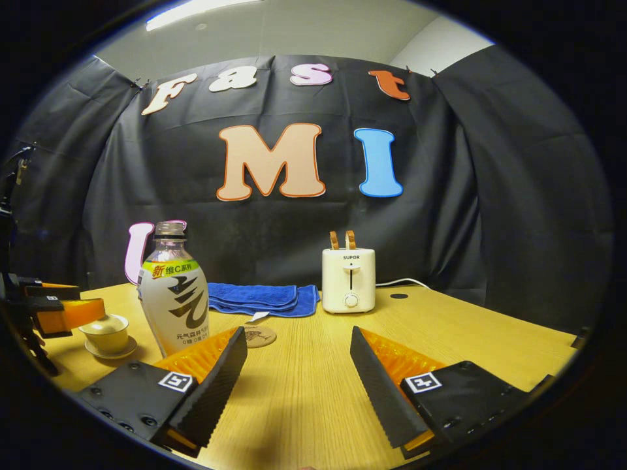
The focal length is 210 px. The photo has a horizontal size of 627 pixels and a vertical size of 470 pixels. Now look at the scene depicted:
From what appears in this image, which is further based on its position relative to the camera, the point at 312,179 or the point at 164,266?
the point at 312,179

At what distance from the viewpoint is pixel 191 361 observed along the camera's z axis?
0.267ft

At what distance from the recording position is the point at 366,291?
413 millimetres

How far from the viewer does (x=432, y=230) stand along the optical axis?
63.7 cm

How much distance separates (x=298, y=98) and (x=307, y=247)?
651mm

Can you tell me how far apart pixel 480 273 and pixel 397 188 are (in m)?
0.474

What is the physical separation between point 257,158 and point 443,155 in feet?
2.227

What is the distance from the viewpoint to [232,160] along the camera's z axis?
65.9 centimetres

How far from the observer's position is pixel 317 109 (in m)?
0.652

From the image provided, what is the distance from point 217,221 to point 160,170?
363 millimetres

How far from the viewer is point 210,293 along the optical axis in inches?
19.00

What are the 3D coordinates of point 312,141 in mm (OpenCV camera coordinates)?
(0, -359, 648)

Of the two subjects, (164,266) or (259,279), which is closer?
(164,266)

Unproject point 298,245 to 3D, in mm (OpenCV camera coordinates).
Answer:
(-47, 37, 668)

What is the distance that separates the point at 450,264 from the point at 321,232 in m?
0.482

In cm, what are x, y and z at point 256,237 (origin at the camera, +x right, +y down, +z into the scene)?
(-18.8, 0.8, 67.2)

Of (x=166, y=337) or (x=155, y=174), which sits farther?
(x=155, y=174)

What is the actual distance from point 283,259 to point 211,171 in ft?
1.441

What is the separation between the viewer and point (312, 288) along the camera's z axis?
60.4 cm

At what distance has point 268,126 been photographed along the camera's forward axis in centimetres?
65.8

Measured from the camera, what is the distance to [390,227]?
2.106ft
